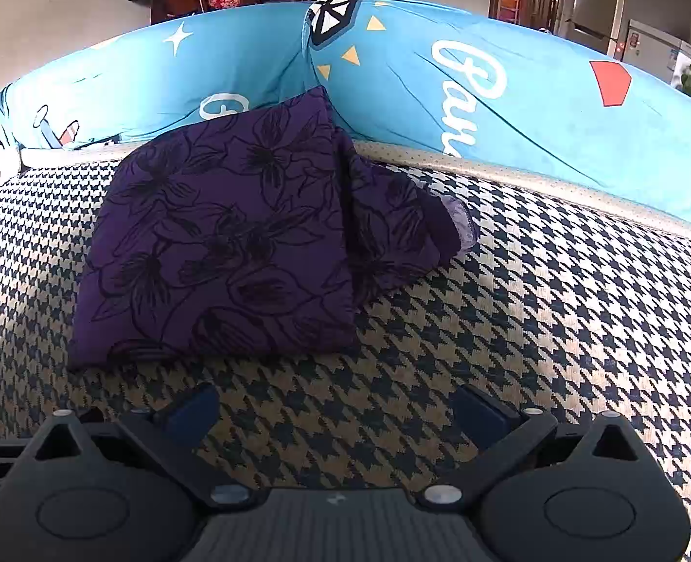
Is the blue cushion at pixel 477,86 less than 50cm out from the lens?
Yes
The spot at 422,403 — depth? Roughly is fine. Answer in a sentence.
The picture puts the spot at 422,403 at a depth of 21cm.
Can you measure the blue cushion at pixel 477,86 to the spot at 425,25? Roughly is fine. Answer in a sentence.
The real-world distance between the blue cushion at pixel 477,86 and the spot at 425,25 is approximately 9cm.
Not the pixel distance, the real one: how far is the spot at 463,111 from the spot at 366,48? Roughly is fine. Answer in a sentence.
Taking depth into account, the spot at 463,111 and the spot at 366,48 are 13cm apart.
